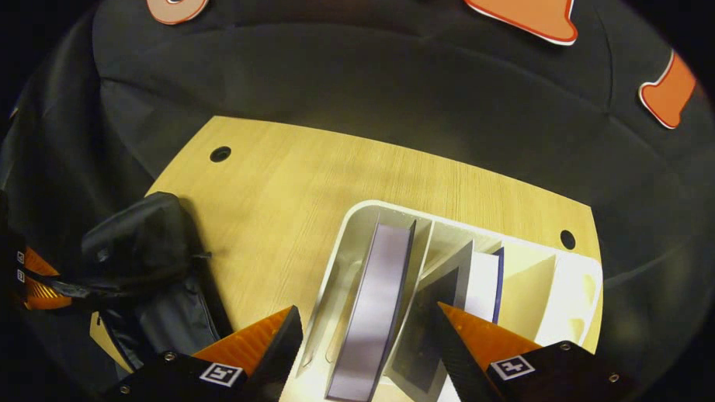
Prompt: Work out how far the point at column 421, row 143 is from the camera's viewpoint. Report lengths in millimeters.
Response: Approximately 501 mm.

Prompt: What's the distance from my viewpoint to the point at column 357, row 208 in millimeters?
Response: 254 mm.

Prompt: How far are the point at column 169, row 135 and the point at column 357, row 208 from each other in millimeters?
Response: approx 817 mm

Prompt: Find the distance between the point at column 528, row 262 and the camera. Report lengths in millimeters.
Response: The point at column 528, row 262 sits about 253 mm away.

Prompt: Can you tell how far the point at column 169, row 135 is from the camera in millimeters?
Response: That's 661 mm.

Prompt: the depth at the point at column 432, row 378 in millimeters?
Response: 127 mm, roughly.

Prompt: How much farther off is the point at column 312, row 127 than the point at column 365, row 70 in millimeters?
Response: 222 mm more distance.

